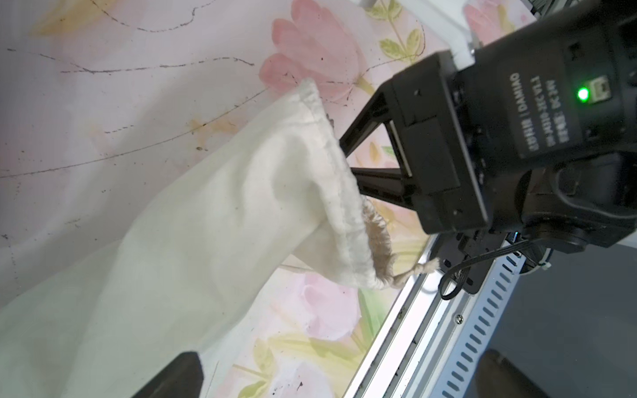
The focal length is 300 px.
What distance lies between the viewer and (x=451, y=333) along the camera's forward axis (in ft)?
1.084

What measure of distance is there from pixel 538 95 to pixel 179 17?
29.6 cm

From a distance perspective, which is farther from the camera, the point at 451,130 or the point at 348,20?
the point at 348,20

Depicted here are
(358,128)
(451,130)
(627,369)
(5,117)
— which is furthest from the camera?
(627,369)

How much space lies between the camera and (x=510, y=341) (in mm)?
347

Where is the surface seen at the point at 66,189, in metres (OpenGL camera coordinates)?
(-0.203, 0.007, -0.257)

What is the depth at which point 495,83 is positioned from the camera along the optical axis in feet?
0.387

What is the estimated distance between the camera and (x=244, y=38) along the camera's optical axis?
11.58 inches

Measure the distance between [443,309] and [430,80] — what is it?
0.282 metres

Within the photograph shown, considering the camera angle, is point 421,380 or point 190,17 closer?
point 190,17

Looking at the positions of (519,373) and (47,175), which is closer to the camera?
(519,373)

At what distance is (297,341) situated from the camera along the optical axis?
0.294 metres

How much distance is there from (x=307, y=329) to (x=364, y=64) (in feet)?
0.874

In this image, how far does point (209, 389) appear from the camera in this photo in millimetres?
275

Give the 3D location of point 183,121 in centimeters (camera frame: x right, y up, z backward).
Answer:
(-12.1, 6.5, -27.9)

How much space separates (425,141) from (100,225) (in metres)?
0.266

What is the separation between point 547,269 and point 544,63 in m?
0.358

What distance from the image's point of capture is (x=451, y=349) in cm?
33.0

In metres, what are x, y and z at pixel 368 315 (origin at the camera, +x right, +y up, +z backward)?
(0.054, -0.115, -0.312)

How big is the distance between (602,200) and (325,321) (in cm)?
24.8

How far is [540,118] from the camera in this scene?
0.365ft

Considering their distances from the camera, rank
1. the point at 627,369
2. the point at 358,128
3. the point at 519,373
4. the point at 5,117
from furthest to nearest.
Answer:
the point at 627,369, the point at 5,117, the point at 358,128, the point at 519,373

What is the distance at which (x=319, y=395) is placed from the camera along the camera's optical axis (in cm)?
29.7
